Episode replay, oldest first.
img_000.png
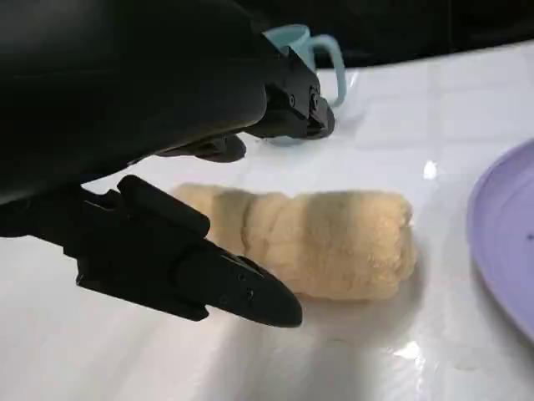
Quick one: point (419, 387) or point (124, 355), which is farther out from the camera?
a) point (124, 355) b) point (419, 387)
a) point (124, 355)

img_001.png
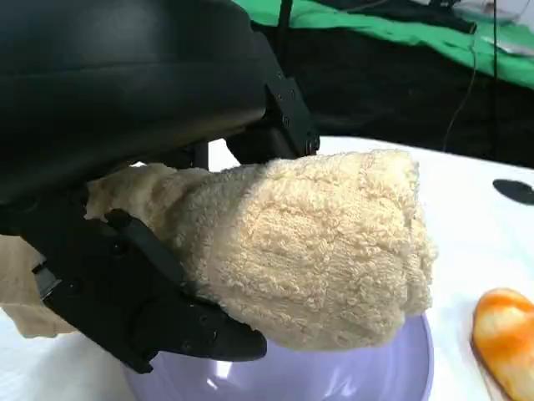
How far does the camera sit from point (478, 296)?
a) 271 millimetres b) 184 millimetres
a) 271 millimetres

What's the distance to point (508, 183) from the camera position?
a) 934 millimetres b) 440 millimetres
b) 440 millimetres

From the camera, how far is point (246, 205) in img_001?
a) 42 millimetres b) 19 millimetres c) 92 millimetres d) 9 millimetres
c) 92 millimetres

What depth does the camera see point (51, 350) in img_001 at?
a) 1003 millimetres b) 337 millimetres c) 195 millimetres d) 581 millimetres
c) 195 millimetres

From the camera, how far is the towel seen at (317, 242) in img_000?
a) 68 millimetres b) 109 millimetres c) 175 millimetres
c) 175 millimetres

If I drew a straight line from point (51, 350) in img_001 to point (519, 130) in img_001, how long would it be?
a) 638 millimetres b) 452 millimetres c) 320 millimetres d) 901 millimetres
d) 901 millimetres

